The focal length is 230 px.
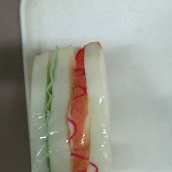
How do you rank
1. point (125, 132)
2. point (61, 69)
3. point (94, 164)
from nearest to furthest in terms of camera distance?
1. point (94, 164)
2. point (61, 69)
3. point (125, 132)

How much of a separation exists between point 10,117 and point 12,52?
59 mm

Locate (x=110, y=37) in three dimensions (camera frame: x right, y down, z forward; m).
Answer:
(0.021, -0.041, 0.193)

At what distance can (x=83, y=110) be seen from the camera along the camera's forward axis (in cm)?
12.4

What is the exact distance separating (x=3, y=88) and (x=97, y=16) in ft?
0.337

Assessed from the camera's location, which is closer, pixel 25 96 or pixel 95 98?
pixel 95 98

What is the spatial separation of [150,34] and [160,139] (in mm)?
101

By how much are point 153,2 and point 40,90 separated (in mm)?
122

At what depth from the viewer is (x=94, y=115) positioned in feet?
0.407

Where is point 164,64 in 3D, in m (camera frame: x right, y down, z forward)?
(0.070, -0.020, 0.197)

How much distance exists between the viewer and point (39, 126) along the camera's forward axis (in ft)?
0.406

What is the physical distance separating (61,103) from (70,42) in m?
0.081

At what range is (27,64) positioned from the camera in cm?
19.1

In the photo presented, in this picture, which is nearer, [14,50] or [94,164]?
[94,164]

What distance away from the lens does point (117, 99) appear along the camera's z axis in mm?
204

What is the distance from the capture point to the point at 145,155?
21.7 cm

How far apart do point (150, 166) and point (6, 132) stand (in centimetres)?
14.5

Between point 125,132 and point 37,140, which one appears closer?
point 37,140

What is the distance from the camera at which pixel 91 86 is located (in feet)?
0.437

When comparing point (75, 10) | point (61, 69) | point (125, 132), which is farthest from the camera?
point (125, 132)

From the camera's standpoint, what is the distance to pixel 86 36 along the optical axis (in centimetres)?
19.3

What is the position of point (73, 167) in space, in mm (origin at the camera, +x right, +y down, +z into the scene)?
(-6, 41, 111)

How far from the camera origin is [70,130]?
4.68 inches
